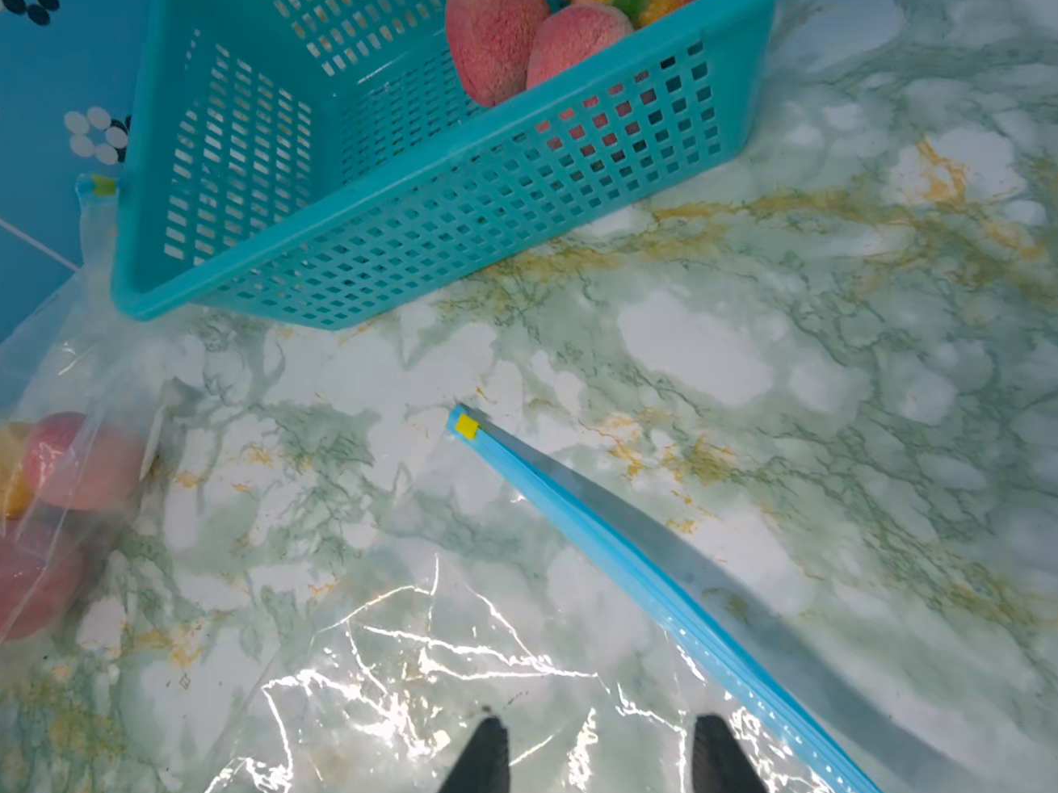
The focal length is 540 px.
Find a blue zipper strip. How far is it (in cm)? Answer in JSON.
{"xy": [615, 555], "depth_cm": 24.0}
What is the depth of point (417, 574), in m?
0.283
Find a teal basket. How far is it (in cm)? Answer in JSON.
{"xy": [265, 81], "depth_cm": 37.5}
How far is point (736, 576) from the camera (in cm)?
22.9
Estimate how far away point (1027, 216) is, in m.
0.227
